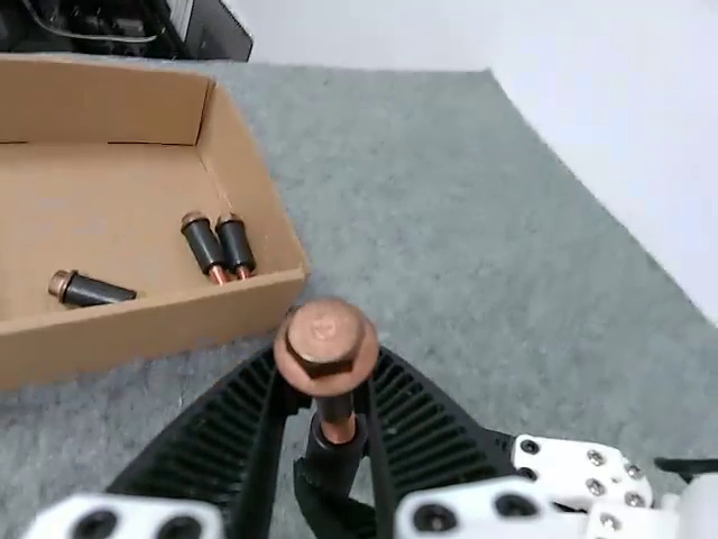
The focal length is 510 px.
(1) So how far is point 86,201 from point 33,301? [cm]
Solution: 8.9 centimeters
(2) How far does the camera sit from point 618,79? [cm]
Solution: 59.6 centimeters
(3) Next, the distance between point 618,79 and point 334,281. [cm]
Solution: 44.1 centimeters
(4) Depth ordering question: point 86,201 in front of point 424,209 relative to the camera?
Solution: Yes
